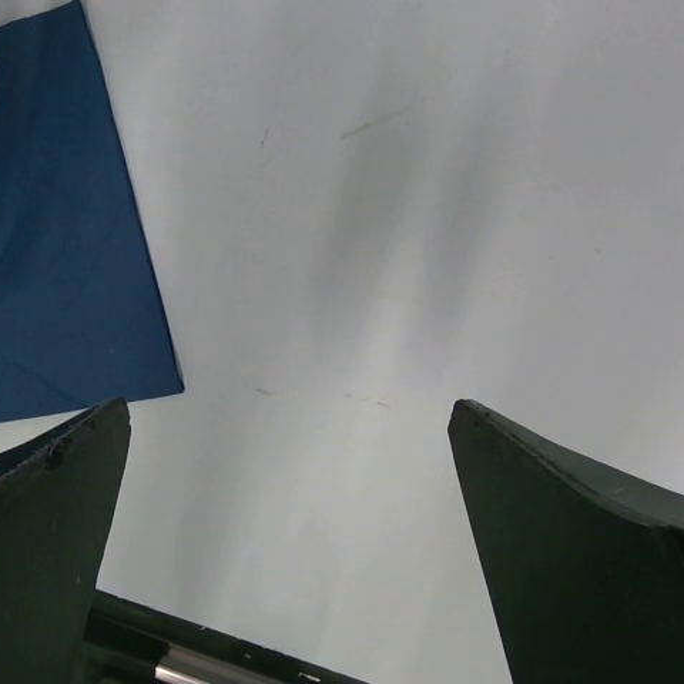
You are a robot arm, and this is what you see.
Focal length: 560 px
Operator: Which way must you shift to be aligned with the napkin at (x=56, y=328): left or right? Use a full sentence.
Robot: With the gripper as reference, the napkin at (x=56, y=328) sits to the left.
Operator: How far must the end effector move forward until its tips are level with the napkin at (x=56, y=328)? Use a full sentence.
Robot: The forward distance from the fingertips along the gripper's axis to the napkin at (x=56, y=328) is 4.8 inches.
